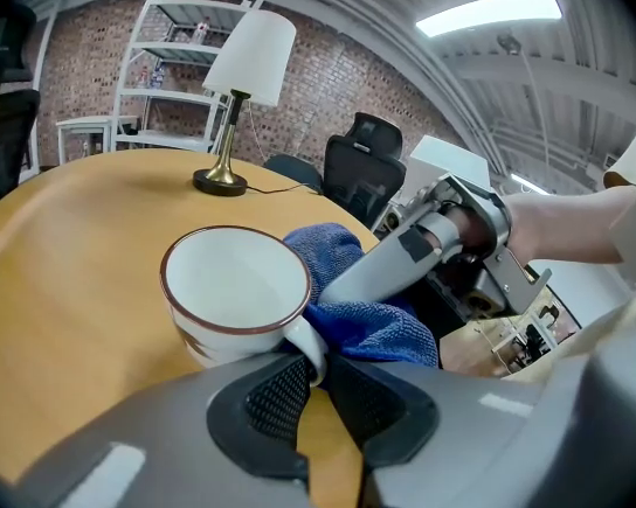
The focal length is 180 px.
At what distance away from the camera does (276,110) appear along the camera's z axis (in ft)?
5.460

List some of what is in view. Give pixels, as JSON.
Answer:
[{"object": "cloth", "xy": [379, 333]}, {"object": "mug", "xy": [236, 294]}]

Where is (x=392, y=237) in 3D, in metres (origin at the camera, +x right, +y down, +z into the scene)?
(0.044, -0.010, 0.101)

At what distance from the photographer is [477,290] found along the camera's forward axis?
0.306 ft

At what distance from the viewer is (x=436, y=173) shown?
113 millimetres

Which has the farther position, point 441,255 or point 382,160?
point 382,160

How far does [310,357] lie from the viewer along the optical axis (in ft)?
0.305

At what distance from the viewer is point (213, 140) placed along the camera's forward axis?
155.6cm

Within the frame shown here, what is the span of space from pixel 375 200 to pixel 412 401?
0.982 m

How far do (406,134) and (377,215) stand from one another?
218.5 centimetres

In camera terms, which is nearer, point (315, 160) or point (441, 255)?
point (441, 255)

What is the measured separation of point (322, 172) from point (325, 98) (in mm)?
923

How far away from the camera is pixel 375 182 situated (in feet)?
2.860

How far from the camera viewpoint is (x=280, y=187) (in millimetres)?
556

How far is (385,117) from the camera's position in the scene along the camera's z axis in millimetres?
1978

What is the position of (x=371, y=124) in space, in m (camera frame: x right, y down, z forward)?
(0.260, -0.639, 0.745)

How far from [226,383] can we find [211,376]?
0.010m

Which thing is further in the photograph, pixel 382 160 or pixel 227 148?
pixel 382 160
